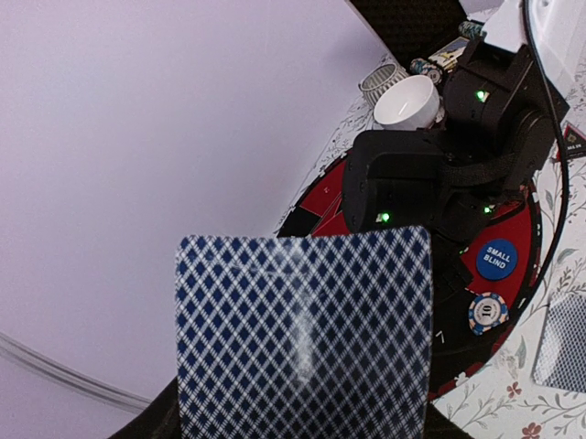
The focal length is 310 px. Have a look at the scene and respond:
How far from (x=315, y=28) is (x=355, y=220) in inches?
24.69

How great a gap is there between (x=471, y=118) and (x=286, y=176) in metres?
0.50

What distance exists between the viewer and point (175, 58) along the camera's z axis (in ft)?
1.69

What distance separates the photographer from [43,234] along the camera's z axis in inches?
17.17

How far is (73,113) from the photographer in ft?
1.44

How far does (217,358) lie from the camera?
0.06 metres

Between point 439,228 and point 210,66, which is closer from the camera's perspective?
point 439,228

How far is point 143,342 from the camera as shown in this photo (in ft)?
1.80

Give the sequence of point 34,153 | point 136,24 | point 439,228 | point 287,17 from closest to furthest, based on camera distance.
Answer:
point 439,228, point 34,153, point 136,24, point 287,17

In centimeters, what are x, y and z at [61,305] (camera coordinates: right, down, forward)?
(-42.7, 17.0, 46.0)

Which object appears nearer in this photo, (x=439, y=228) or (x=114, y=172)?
(x=439, y=228)

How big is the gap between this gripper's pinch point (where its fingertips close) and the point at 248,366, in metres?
0.04

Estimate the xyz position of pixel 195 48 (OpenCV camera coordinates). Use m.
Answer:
(-0.184, -0.324, 0.529)

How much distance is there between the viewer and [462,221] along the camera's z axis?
210 mm

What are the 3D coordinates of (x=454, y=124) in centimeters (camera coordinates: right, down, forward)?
(12.4, -6.8, 20.6)

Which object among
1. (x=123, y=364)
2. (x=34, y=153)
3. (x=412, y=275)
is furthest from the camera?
(x=123, y=364)

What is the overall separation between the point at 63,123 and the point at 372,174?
530 millimetres

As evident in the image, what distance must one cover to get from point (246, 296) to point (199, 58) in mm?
596

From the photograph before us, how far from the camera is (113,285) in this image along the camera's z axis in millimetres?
511

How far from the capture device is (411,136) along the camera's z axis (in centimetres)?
19.3

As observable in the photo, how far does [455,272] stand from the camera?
0.27 metres

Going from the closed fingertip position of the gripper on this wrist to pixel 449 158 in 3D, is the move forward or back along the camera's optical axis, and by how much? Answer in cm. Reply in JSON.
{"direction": "forward", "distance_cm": 8.5}

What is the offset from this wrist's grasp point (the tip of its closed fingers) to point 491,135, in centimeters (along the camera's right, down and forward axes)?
(12.4, -10.1, 6.9)

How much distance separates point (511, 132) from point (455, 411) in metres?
0.25

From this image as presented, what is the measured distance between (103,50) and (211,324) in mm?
596

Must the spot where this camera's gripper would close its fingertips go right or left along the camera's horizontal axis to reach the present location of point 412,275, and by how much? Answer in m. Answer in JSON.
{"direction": "right", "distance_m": 0.025}

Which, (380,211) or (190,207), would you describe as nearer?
(380,211)
